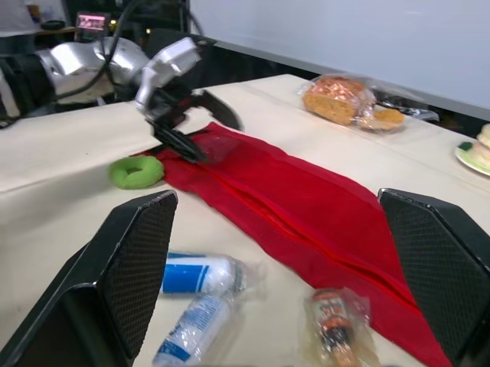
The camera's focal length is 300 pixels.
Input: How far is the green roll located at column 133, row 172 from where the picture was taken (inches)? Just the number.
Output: 16.3
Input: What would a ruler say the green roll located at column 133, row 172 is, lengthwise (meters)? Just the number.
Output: 0.073
